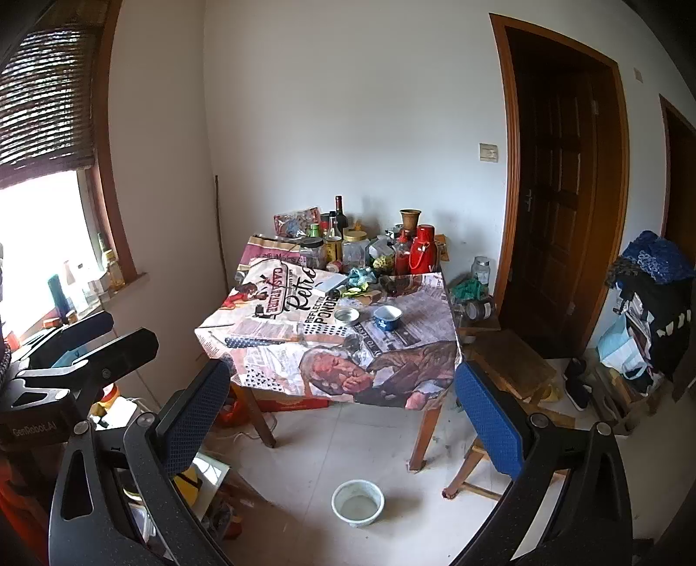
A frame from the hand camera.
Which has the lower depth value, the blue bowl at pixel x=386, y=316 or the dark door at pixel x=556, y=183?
blue bowl

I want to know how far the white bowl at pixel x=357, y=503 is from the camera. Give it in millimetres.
811

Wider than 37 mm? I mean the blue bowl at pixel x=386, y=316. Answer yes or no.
Yes.

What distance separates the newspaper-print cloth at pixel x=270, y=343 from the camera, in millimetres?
686

